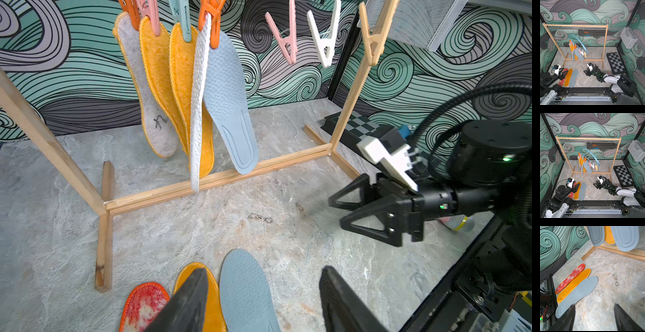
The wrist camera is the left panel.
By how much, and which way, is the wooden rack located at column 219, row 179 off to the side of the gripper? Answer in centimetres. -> 10.4cm left.
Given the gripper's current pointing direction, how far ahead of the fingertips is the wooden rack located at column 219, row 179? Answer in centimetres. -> Approximately 32.4cm.
